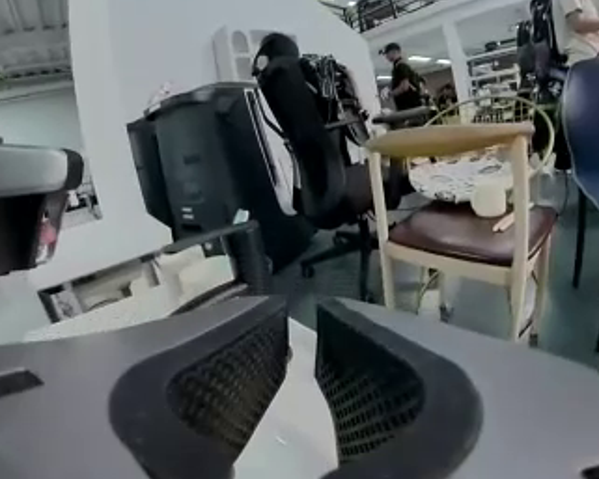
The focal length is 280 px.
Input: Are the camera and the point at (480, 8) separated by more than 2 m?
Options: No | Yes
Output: Yes
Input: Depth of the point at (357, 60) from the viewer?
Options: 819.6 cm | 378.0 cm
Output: 378.0 cm
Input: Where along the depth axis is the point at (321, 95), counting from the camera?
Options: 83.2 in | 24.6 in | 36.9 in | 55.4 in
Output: 36.9 in
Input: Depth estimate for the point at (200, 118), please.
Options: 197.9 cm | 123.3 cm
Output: 123.3 cm
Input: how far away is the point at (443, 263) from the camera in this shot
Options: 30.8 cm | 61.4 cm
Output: 61.4 cm
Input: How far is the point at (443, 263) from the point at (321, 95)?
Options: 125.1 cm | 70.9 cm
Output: 70.9 cm
